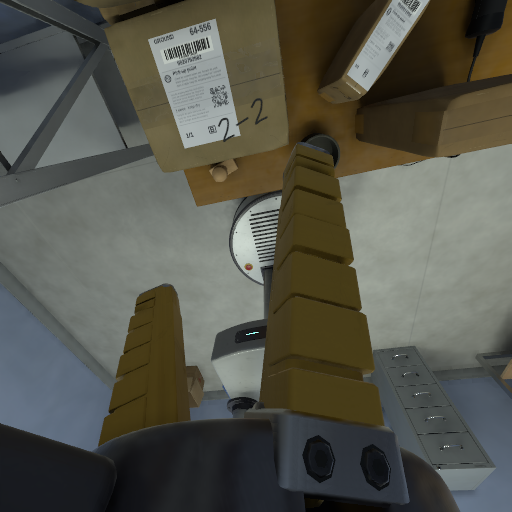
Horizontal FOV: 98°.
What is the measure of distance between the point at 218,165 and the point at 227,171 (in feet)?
0.16

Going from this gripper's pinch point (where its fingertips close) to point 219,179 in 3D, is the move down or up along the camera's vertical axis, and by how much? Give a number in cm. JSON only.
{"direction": "up", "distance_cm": 16.7}

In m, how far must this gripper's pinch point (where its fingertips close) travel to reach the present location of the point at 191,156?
0.26

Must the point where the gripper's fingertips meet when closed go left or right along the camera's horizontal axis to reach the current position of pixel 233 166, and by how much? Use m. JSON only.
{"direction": "left", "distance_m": 0.053}

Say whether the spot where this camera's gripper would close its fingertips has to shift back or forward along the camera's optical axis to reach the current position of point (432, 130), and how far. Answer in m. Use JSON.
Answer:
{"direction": "forward", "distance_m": 0.108}

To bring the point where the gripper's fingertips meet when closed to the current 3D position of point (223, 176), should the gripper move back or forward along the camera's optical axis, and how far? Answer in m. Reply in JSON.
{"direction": "forward", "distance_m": 0.308}

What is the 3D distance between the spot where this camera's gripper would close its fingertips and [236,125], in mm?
252

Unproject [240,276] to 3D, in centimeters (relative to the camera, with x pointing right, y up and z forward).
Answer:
(-10.8, -14.3, 155.2)

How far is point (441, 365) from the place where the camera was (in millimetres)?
2031

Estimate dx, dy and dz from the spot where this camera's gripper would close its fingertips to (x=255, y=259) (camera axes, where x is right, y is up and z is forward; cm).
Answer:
(-0.5, -0.7, 103.9)

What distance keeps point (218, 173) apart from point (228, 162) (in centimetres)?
6.3

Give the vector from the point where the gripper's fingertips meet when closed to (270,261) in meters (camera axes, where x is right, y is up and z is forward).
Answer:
(0.075, -0.018, 1.043)

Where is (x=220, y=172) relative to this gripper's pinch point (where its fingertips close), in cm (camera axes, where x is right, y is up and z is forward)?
(-7.4, 17.9, 30.2)

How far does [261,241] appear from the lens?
3.681 ft

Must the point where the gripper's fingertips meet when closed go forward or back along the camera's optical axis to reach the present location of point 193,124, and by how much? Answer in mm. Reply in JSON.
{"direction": "forward", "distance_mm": 163}

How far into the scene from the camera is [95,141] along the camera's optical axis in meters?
0.85

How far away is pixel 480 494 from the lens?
4.701ft

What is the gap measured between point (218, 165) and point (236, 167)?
40 millimetres

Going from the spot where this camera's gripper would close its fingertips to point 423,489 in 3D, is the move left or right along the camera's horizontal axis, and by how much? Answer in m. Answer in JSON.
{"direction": "right", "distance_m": 0.023}

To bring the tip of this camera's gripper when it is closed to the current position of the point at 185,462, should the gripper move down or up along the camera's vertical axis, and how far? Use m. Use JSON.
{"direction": "down", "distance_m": 0.018}
